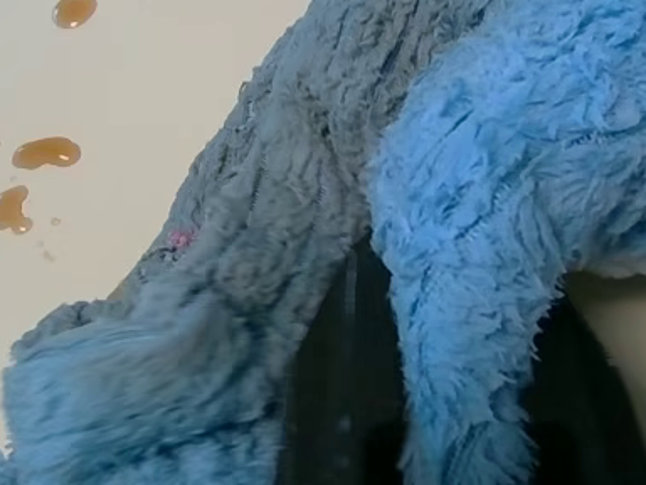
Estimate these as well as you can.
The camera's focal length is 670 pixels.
Could you check if pixel (333, 130) is closer to the camera than 7 cm? Write 1 for yes and 0 for no.

0

What is the depth value of pixel (481, 81) in cm?

8.7 cm.

Along the camera's optical axis, how much farther is pixel (74, 167) than pixel (495, 460) in cm?

7.3 cm.

At what distance from the camera does pixel (618, 100) appear in cm?

8.6 cm.

how far away is pixel (333, 329) from the camera in this shot
Report lengths in cm.

9.3 cm.

